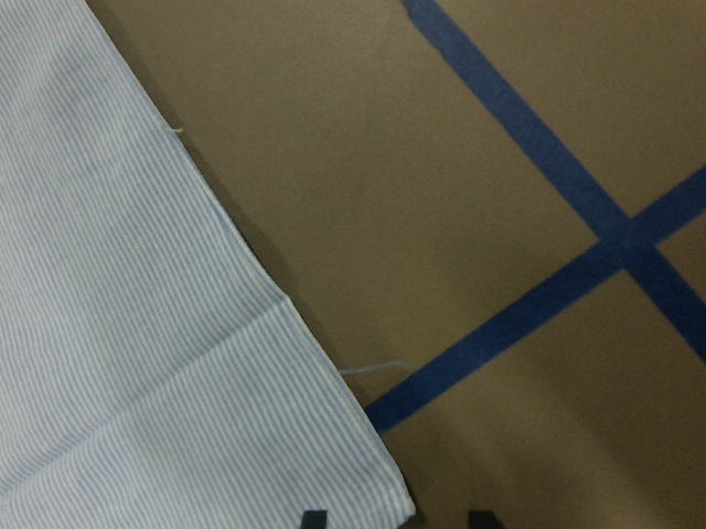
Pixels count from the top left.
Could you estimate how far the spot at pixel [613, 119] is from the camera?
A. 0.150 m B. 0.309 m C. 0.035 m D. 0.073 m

A

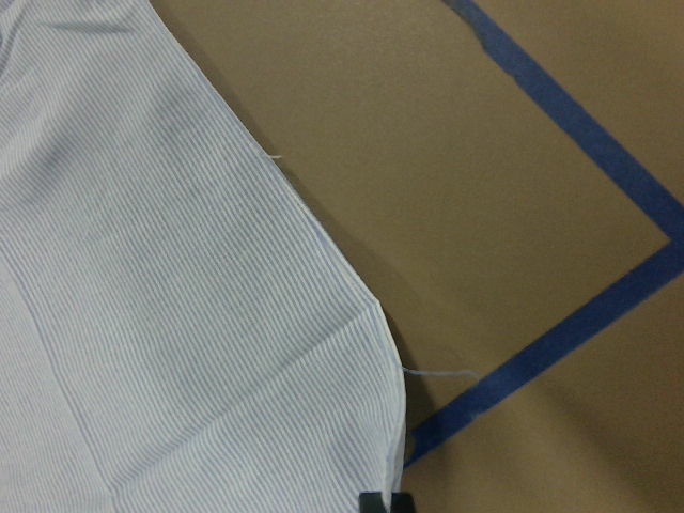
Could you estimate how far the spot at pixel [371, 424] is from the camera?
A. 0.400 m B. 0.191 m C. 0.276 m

B

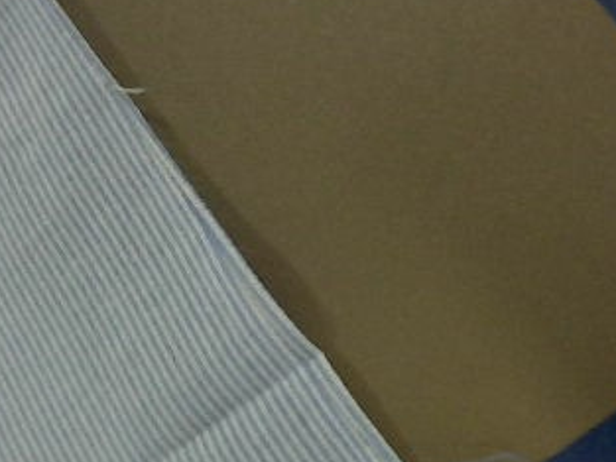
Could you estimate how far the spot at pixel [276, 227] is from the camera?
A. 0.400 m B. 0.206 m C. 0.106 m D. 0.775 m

B

